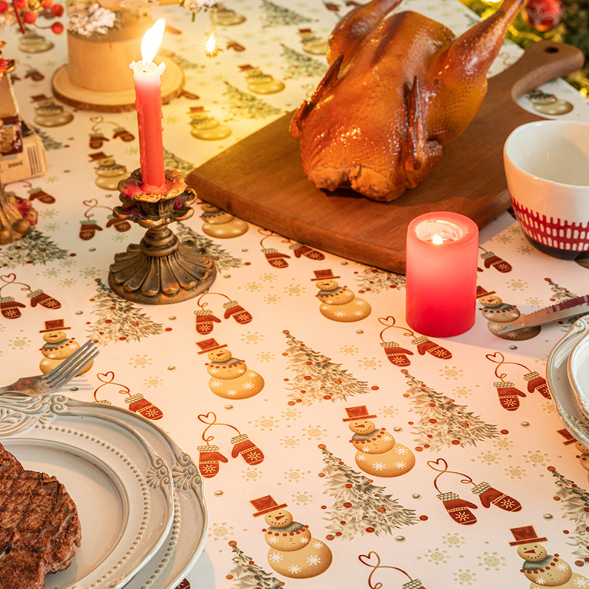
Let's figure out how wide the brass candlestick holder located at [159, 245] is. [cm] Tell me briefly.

Approximately 7.4 centimeters.

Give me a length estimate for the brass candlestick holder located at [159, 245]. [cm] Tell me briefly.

My estimate is 11.3 centimeters.

